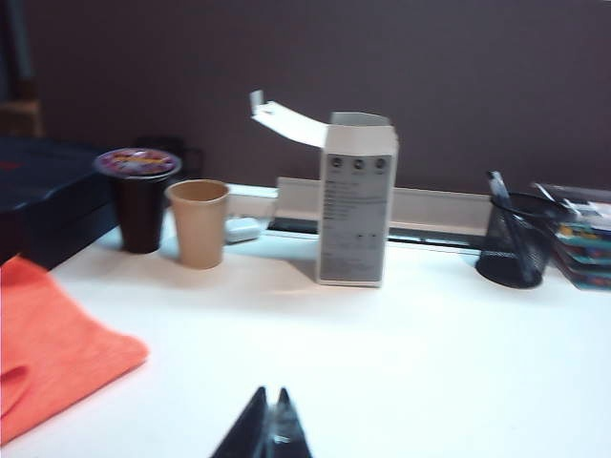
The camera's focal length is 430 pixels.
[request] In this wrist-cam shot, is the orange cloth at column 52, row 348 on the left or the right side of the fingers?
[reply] Confirmed: left.
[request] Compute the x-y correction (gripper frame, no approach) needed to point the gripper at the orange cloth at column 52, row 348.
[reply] It's 22.0cm left and 19.4cm down in the gripper's frame.
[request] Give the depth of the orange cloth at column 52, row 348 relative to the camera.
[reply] About 37.7cm.
